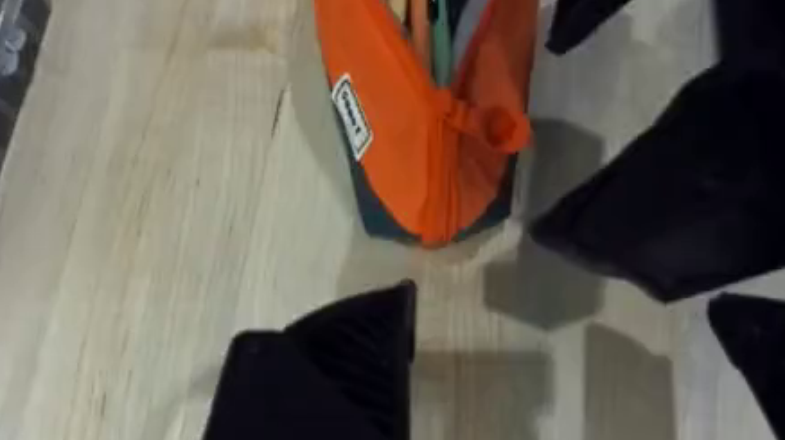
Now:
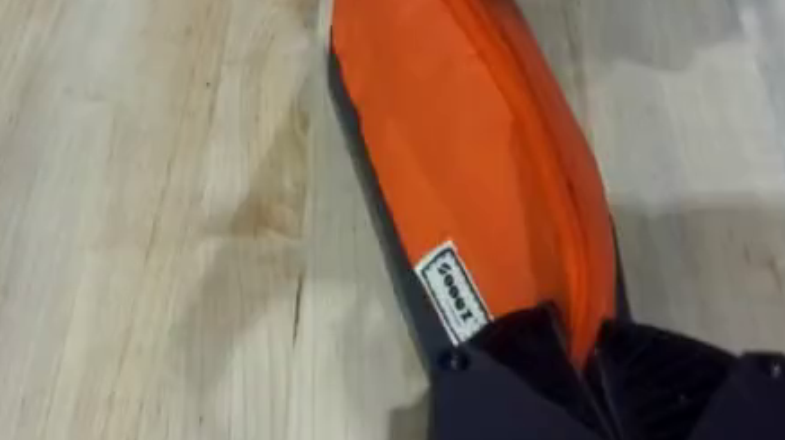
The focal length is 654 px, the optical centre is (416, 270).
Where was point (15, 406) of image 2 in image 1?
[67, 156]
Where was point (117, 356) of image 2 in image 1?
[141, 130]
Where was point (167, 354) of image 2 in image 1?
[178, 133]
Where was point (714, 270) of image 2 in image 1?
[608, 120]
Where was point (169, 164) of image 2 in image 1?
out of view
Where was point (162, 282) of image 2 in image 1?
[178, 80]
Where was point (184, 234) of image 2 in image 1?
[197, 44]
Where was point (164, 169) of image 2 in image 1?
out of view
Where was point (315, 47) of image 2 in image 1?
out of view
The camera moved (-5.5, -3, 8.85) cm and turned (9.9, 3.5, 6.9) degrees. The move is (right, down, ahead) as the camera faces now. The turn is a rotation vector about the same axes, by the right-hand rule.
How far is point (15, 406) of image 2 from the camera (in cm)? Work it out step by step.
In image 1: (67, 156)
Lens distortion: small
With the camera's turn undone = (67, 156) rotated by (-9.9, -3.5, -6.9) degrees = (13, 314)
Shift in y = 314 − 406 = -92 px
Pixels from centre = 314 − 270 = 44 px
Depth = (focal length × move down − pixels from centre × move ahead) ÷ shift = (654 × (-3) − 44 × 8.85) ÷ (-92) = (-1962 − 389.4) ÷ (-92) = -2351.4 ÷ (-92) = 25.6 cm
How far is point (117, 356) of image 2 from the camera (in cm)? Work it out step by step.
In image 1: (141, 130)
Lens distortion: small
With the camera's turn undone = (141, 130) rotated by (-9.9, -3.5, -6.9) degrees = (90, 279)
Shift in y = 279 − 356 = -77 px
Pixels from centre = 279 − 270 = 9 px
Depth = (focal length × move down − pixels from centre × move ahead) ÷ shift = (654 × (-3) − 9 × 8.85) ÷ (-77) = (-1962 − 79.65) ÷ (-77) = -2041.65 ÷ (-77) = 26.5 cm
